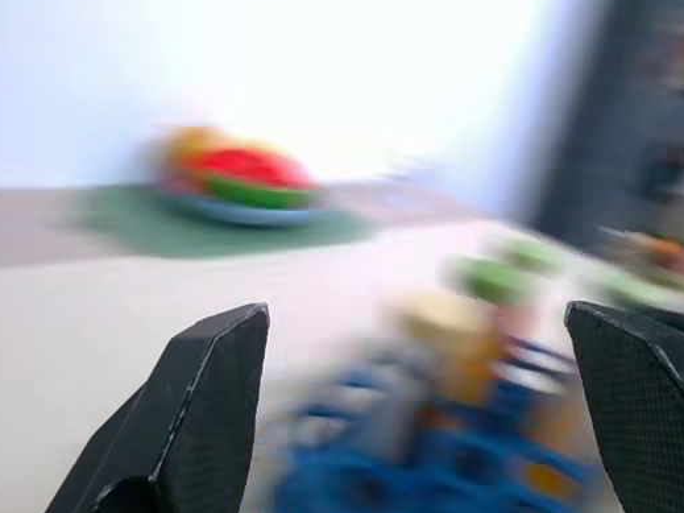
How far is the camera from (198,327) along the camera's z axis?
0.084 m

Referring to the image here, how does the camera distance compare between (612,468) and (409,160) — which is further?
(409,160)

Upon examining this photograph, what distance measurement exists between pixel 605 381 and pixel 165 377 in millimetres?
69

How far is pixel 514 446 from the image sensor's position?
0.258m

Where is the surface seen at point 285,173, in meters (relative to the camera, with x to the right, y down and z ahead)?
(-0.067, -0.099, 0.635)

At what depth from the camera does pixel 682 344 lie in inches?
2.82

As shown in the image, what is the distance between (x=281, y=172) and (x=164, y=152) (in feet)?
0.467

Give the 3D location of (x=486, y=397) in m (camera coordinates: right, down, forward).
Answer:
(0.082, 0.080, 0.287)

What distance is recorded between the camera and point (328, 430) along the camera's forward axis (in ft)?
0.825

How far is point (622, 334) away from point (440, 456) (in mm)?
177

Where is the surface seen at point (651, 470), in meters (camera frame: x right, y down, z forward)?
(0.044, 0.030, 0.070)

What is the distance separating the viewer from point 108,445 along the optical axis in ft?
0.205

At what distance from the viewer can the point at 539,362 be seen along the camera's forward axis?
1.127 feet

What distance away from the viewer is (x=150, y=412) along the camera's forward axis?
6.5 centimetres

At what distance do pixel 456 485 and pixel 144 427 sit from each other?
19.3 centimetres

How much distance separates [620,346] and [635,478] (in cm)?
2.0

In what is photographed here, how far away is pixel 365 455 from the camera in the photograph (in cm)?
22.9

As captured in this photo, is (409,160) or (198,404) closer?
(198,404)

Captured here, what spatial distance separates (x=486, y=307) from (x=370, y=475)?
0.100m

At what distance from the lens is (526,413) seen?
0.285 m
